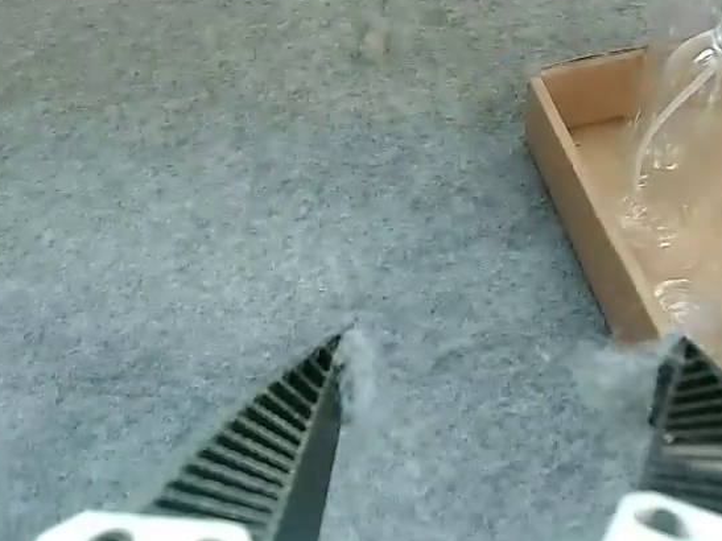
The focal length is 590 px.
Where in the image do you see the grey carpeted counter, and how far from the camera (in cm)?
[226, 143], 32.7 cm

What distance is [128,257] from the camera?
0.967 ft

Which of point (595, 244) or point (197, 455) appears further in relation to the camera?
point (595, 244)

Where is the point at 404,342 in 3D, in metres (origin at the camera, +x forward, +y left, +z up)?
(0.253, -0.019, -0.031)

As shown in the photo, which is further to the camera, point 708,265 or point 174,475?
point 708,265

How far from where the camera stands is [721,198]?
26.8cm

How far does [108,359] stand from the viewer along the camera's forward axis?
26.7 centimetres

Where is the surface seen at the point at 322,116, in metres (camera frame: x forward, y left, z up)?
(0.329, 0.021, 0.085)

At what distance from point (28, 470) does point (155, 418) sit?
0.172 ft

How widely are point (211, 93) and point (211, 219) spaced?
0.306 feet

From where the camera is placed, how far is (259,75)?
1.157 ft

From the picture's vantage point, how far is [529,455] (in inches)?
8.77

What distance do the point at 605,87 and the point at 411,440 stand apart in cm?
18.7

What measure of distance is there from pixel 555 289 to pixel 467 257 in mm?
41

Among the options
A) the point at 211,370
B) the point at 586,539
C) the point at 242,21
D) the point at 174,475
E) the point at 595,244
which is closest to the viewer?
the point at 174,475

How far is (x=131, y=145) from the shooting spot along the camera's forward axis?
1.100ft

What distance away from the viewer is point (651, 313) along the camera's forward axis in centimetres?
20.1

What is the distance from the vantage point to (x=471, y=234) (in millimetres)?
276
